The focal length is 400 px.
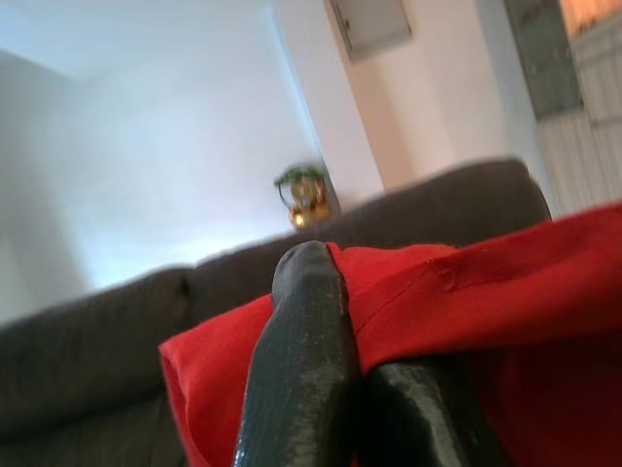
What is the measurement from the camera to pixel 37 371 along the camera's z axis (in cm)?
76.6

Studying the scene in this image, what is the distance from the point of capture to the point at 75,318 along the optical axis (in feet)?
2.537

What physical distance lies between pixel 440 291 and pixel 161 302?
78.2 centimetres

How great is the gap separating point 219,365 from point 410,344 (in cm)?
4.7

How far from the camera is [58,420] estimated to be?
0.783m

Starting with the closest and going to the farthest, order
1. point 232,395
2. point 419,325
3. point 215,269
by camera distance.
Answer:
1. point 419,325
2. point 232,395
3. point 215,269

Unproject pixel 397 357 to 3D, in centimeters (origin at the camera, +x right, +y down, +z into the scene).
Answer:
(1.2, 1.8, 5.6)

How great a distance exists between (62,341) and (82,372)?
72 millimetres

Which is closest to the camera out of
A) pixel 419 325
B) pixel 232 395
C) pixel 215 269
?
pixel 419 325

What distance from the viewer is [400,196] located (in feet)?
2.352

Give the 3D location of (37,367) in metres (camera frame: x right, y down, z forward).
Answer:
(-0.539, 0.262, 0.766)

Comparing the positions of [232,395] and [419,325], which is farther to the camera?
[232,395]

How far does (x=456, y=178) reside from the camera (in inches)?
28.38

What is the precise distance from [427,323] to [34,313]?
0.964 metres

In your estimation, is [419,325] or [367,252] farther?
[367,252]

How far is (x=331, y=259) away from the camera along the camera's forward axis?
0.081m

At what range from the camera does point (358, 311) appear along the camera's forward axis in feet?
0.204

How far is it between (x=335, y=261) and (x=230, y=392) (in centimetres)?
3.5

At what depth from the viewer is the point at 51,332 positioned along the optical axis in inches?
30.42

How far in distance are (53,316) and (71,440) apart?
24.2cm

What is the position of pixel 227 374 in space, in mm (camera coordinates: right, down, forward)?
(-18, 30, 84)

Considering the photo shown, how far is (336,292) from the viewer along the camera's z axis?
66 millimetres
